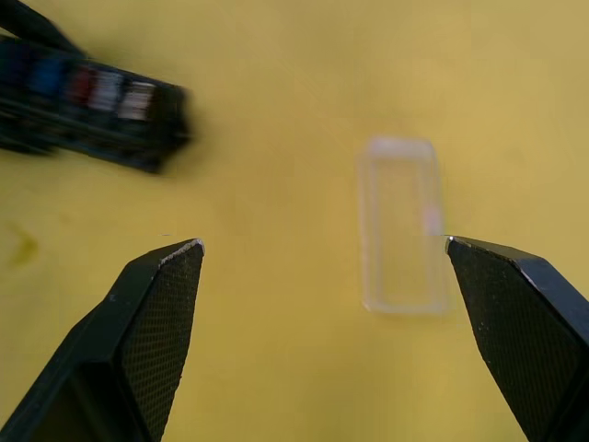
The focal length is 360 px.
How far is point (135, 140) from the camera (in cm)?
17.2
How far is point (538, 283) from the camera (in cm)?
6.7
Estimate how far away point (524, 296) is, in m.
0.069
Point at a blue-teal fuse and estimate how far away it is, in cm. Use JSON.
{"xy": [46, 78], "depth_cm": 17.1}
